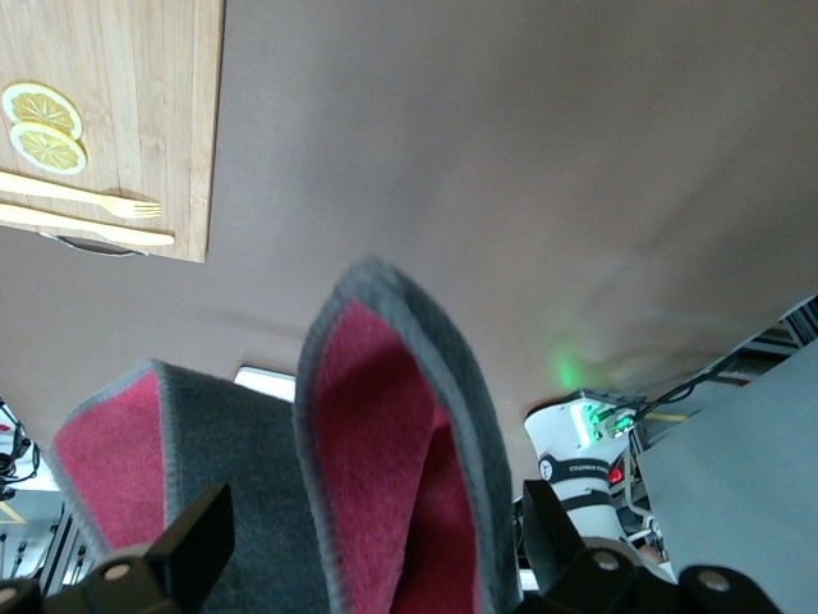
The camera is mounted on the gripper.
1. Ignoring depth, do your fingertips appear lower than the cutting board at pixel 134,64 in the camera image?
Yes.
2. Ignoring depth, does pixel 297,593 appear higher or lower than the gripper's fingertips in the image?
Lower.
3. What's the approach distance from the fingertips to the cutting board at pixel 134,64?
27.3 centimetres.
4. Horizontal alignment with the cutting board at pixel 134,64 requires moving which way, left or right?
Left.
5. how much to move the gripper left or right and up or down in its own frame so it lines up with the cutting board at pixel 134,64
Left by 21.7 centimetres / up by 23.3 centimetres.
